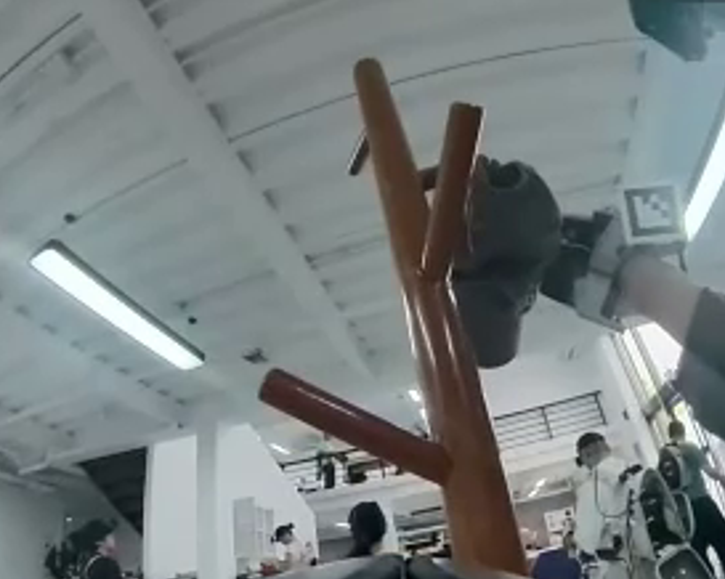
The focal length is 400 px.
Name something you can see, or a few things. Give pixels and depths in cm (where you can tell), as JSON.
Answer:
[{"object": "stand", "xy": [431, 357], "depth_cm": 20.5}, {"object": "cap", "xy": [503, 250]}]

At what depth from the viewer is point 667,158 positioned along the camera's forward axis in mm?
1909

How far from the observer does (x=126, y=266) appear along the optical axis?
7.163 ft

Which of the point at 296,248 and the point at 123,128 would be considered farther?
the point at 296,248

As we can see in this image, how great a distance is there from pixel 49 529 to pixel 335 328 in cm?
467.5

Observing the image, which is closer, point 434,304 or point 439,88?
point 434,304

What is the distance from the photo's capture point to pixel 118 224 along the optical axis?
1.950 metres

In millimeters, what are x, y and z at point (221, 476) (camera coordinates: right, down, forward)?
(-1261, 1594, 3166)

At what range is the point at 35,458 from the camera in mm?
3796

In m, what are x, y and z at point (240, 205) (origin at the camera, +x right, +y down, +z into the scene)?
(-0.544, -0.381, 1.793)

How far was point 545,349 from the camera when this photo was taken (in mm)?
3296

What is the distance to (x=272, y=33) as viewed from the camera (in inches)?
54.68

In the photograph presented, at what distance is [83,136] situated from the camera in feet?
5.097

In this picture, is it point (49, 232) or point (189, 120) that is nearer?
point (189, 120)

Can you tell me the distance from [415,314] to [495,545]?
128mm

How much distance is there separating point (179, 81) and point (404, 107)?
899 millimetres

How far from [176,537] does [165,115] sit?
147.24 inches

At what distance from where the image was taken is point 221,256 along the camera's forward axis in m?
2.253
